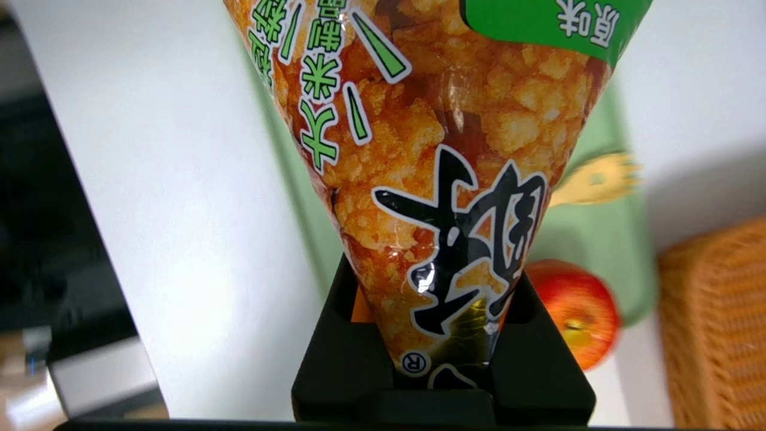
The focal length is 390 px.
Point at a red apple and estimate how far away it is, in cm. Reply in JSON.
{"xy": [577, 311], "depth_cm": 26.7}
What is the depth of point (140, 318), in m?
0.293
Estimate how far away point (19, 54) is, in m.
0.272
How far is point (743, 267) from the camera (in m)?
0.351
